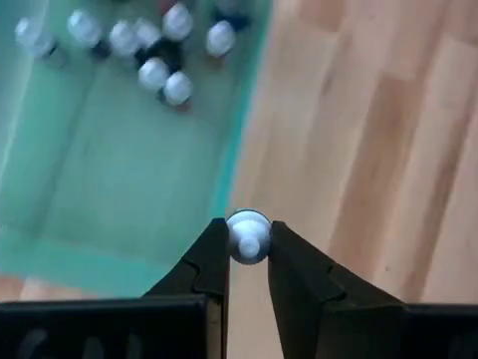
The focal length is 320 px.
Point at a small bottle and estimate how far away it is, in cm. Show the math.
Pixel: (33, 39)
Edges: (18, 24), (64, 65)
Size in the image = sqrt((64 - 18)^2 + (65 - 24)^2) = 62 px
Physical size ≈ 4.6 cm
Distance = focal length * physical size / size in the image = 320 * 4.6 / 62 = 23.7 cm
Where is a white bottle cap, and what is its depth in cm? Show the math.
Pixel: (152, 71)
Edges: (142, 86), (164, 64)
Size in the image = sqrt((164 - 142)^2 + (86 - 64)^2) = 31 px
Physical size ≈ 2.2 cm
Distance = focal length * physical size / size in the image = 320 * 2.2 / 31 = 22.7 cm
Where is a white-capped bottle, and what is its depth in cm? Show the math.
Pixel: (221, 35)
Edges: (207, 34), (231, 50)
Size in the image = sqrt((231 - 207)^2 + (50 - 34)^2) = 29 px
Physical size ≈ 2.0 cm
Distance = focal length * physical size / size in the image = 320 * 2.0 / 29 = 22.1 cm
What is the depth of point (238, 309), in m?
0.26
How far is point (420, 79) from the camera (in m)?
0.27
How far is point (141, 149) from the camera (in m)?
0.26
